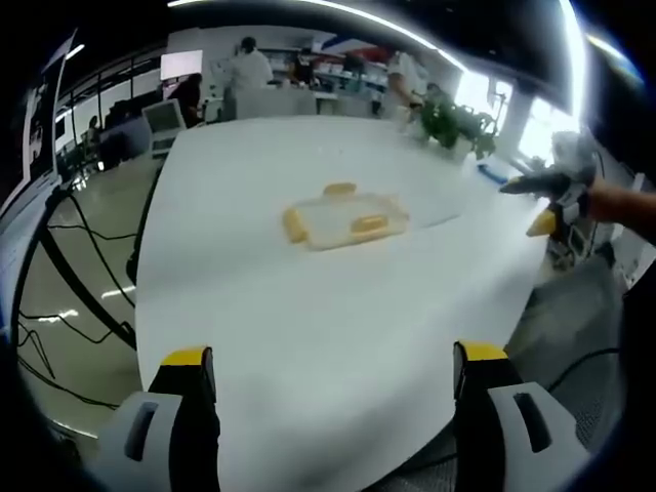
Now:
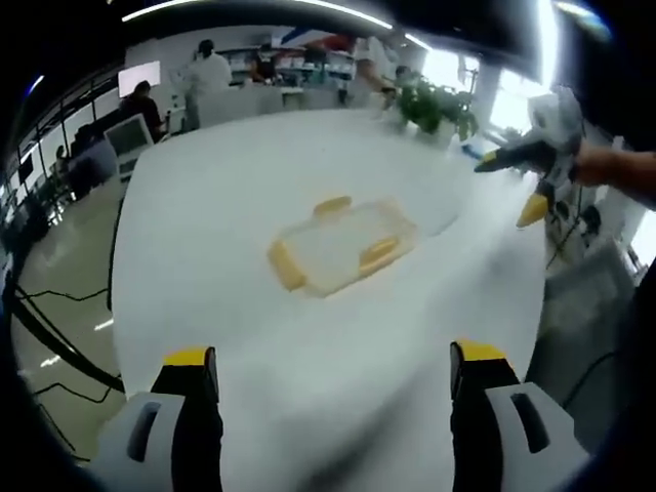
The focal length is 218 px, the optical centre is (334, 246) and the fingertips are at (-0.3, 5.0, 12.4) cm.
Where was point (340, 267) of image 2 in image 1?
[337, 232]
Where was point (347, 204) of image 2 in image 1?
[352, 190]
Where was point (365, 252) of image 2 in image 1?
[356, 221]
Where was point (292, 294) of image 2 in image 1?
[294, 244]
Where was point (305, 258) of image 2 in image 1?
[310, 223]
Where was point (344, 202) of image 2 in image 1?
[349, 188]
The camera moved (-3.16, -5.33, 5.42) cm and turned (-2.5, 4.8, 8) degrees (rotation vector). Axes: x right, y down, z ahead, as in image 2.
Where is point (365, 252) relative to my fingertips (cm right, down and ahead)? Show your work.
Match in image 1: (356, 221)
Lens distortion: small
With the camera's turn undone = (356, 221) rotated by (2.5, -4.8, -8) degrees = (333, 210)
Disparity in y = 210 - 252 = -42 px
Pixels from centre = 210 - 246 = -36 px
Depth = (focal length * move down - pixels from centre * move ahead) / disparity = (218 * (-5.33) - (-36) * 5.42) / (-42) = (-1161.94 - (-195.12)) / (-42) = -966.82 / (-42) = 23.0 cm
Right of the camera = (x - centre x) * depth / focal length = (365 - 334) * 23.0 / 218 = 3.3 cm
Down from the camera = (y - centre y) * depth / focal length = (252 - 246) * 23.0 / 218 = 0.6 cm
From the fingertips = (right, down, depth) - fingertips = (3.3, 0.6, 23.0) - (-0.3, 5.0, 12.4) = (3.6, -4.4, 10.6) cm
Would the fingertips close on that exact spot? no
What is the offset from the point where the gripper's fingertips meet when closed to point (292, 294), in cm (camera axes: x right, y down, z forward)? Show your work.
Match in image 1: (294, 244)
Lens distortion: small
With the camera's turn undone = (294, 244) rotated by (2.5, -4.8, -8) degrees = (274, 241)
Disparity in y = 241 - 294 = -53 px
Pixels from centre = 241 - 246 = -5 px
Depth = (focal length * move down - pixels from centre * move ahead) / disparity = (218 * (-5.33) - (-5) * 5.42) / (-53) = (-1161.94 - (-27.1)) / (-53) = -1134.84 / (-53) = 21.4 cm
Right of the camera ≈ -4.2 cm
Down from the camera ≈ 4.9 cm
From the fingertips = (right, down, depth) - fingertips = (-4.2, 4.9, 21.4) - (-0.3, 5.0, 12.4) = (-3.9, -0.1, 9.0) cm
Would the fingertips close on that exact spot? no
